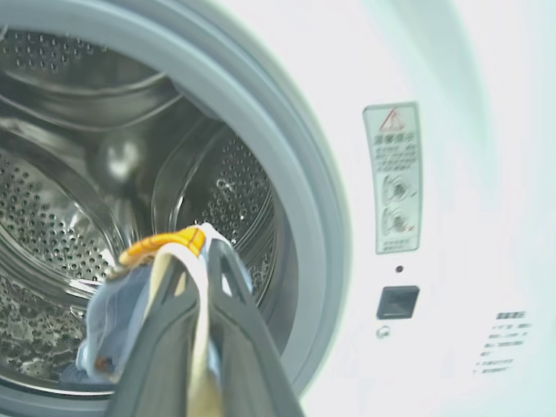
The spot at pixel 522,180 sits 19.3 cm from the camera.
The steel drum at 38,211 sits 49.3 cm from the camera.
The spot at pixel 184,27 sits 14.2 cm from the camera.
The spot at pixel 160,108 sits 46.5 cm from the camera.
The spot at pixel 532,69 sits 17.1 cm from the camera.
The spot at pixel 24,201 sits 48.3 cm from the camera.
